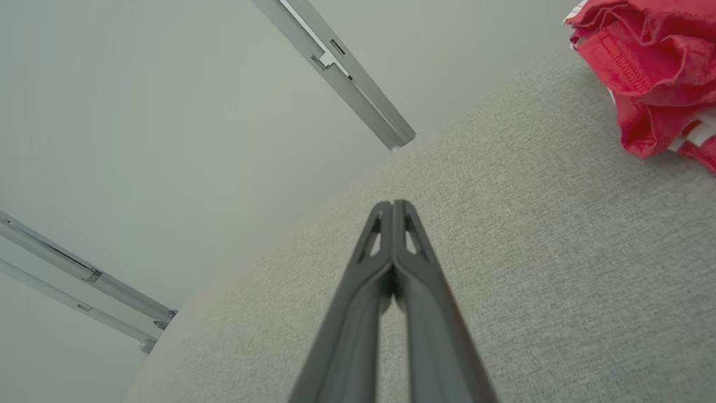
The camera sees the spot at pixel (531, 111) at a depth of 294 mm.
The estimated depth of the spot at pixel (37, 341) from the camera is 983 mm.
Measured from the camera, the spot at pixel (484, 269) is 224 mm away.
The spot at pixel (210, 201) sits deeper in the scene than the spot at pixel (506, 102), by 602 mm.
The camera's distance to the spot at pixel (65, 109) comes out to 817 mm.
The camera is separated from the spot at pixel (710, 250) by 144 mm.
